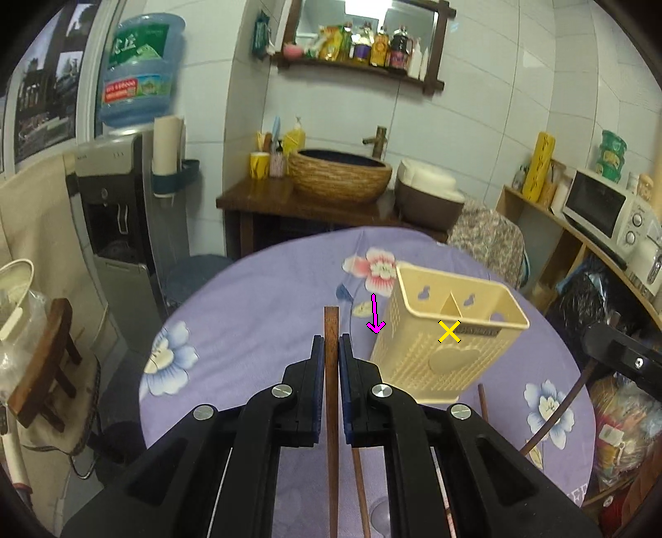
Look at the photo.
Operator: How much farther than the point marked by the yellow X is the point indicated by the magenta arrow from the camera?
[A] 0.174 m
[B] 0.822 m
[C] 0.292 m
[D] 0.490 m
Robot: [A]
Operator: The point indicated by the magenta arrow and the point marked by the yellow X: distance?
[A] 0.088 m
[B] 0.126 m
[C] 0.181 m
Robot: [C]
